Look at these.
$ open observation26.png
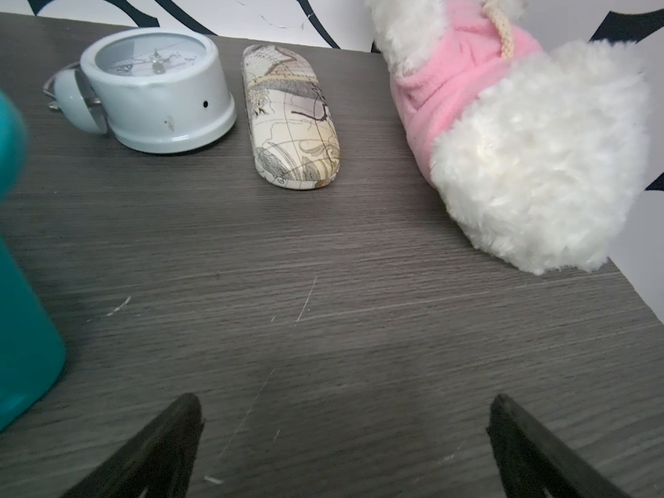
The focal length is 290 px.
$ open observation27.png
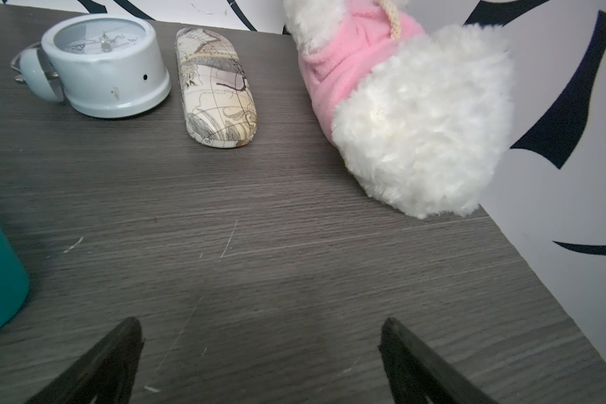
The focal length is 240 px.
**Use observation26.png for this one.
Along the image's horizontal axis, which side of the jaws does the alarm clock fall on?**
Left

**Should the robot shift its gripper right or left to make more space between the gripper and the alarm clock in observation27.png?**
Right

